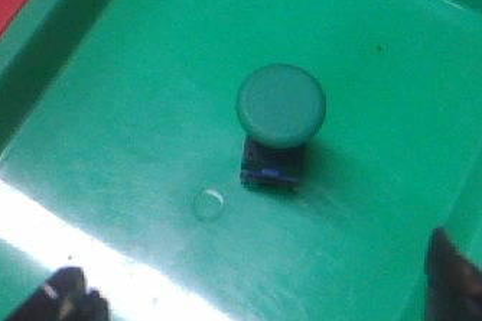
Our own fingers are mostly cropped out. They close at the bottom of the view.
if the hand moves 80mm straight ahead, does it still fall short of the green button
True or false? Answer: True.
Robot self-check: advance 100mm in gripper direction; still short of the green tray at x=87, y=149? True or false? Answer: True.
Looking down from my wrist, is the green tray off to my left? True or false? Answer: True.
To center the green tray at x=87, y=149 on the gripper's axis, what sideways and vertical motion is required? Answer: Left: 87mm and down: 71mm.
